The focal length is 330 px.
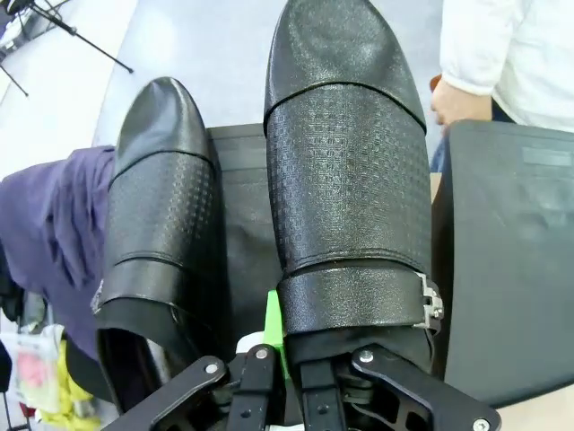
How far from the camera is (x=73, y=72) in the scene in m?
1.67

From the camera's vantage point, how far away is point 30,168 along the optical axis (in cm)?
56.9

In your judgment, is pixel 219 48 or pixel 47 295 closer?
pixel 47 295

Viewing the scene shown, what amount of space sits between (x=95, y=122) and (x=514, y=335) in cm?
191.1

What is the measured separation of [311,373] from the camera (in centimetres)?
9.5

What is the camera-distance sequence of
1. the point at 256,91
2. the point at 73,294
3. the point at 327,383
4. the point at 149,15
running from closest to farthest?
1. the point at 327,383
2. the point at 73,294
3. the point at 256,91
4. the point at 149,15

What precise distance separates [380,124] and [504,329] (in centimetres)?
21.4

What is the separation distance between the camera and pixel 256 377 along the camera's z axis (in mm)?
92

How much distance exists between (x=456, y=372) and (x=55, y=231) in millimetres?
698

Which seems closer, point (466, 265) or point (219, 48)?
point (466, 265)

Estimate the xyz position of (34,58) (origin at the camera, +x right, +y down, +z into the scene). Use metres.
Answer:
(-2.033, -1.299, 1.802)

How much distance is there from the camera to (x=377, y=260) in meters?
0.11

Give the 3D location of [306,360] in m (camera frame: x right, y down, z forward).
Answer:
(0.006, 0.047, 0.103)

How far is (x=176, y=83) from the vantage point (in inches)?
8.55

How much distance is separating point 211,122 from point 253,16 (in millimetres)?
738

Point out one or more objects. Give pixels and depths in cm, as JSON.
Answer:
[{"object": "held shoe", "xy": [345, 180], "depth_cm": 11.8}]

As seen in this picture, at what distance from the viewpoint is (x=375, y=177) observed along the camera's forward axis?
0.395 feet

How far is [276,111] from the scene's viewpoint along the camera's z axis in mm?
132
